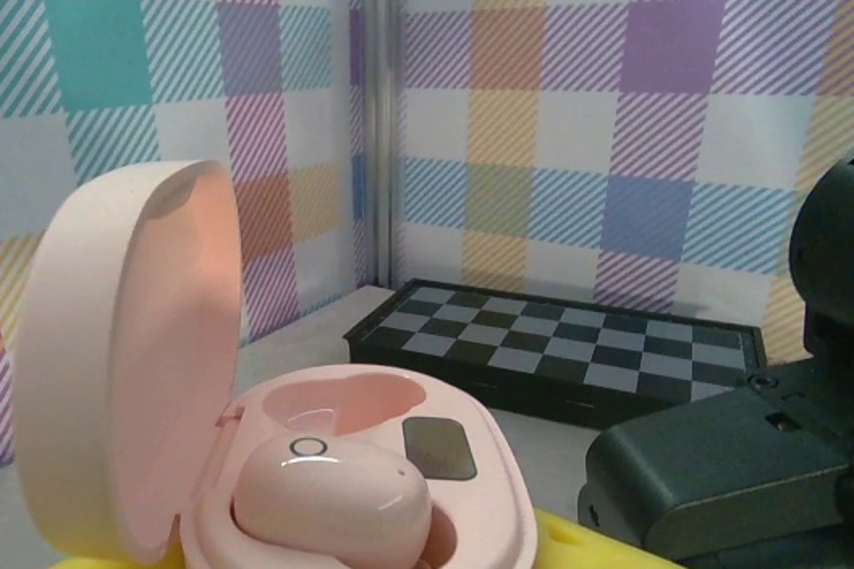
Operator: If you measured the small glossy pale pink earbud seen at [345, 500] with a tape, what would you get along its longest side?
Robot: ~20 mm
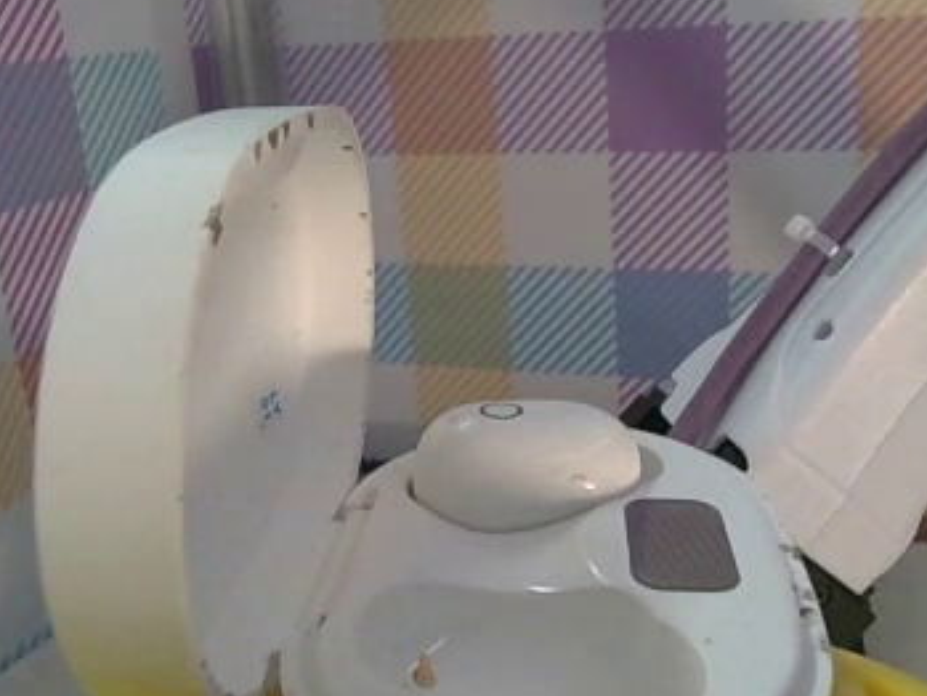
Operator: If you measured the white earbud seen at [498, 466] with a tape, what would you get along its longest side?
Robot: ~19 mm
